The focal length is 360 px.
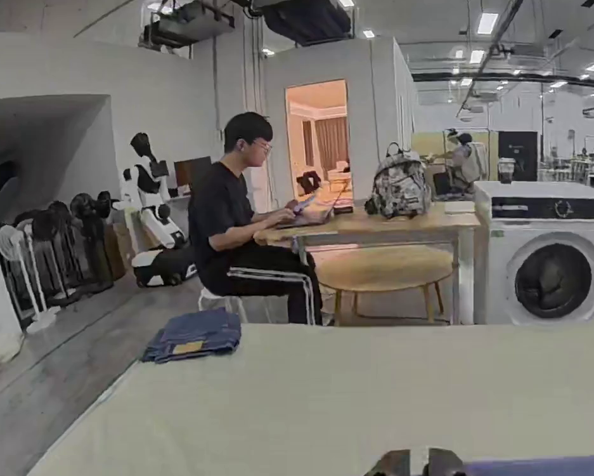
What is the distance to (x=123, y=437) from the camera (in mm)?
628

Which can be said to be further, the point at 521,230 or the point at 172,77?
the point at 172,77

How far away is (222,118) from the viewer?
6073mm

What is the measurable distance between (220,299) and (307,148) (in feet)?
19.271

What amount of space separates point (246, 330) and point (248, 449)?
1.605ft

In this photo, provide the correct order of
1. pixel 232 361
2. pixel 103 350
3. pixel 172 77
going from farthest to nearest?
1. pixel 172 77
2. pixel 103 350
3. pixel 232 361

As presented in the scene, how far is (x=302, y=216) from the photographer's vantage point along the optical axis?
68.64 inches

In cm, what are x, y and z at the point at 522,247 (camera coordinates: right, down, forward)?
(86.4, 1.8, 120.8)

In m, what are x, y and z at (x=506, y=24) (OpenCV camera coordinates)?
(3.689, -4.458, 5.587)

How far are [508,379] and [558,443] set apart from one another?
0.208 m

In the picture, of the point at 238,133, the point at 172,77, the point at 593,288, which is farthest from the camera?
the point at 172,77

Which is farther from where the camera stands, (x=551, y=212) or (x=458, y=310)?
(x=458, y=310)

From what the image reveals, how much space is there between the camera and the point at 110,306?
3.472 m

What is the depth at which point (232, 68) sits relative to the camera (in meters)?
5.841

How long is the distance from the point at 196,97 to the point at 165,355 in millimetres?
5882

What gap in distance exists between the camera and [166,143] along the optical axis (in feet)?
17.525

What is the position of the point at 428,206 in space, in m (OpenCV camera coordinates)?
(0.579, -0.151, 1.547)

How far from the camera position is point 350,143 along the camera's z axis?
20.434 feet

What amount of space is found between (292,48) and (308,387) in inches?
269.42

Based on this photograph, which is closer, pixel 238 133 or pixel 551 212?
pixel 551 212

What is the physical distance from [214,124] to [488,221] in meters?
5.721

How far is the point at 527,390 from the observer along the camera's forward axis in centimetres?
55.2

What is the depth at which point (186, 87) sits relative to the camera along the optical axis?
18.843ft
